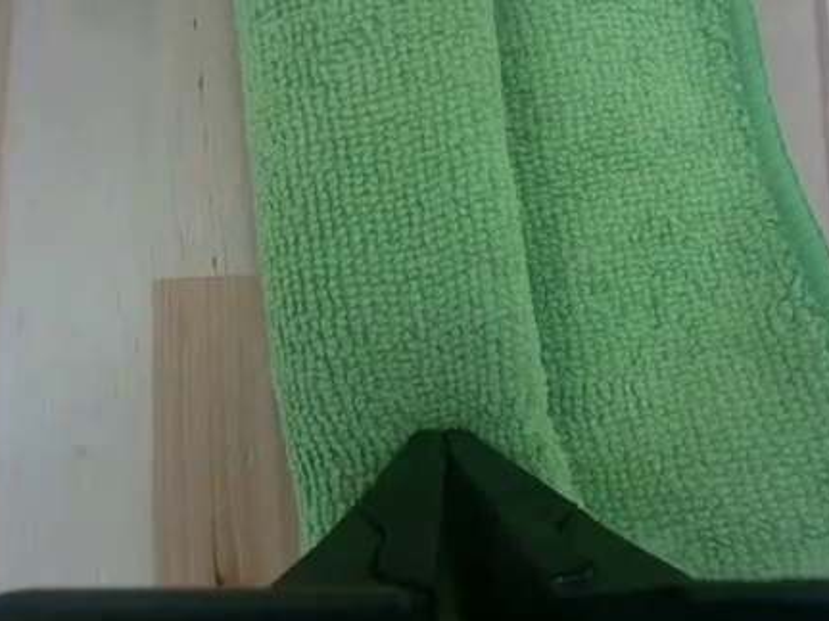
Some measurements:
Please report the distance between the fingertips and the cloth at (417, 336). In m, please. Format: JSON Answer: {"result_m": 0.023}
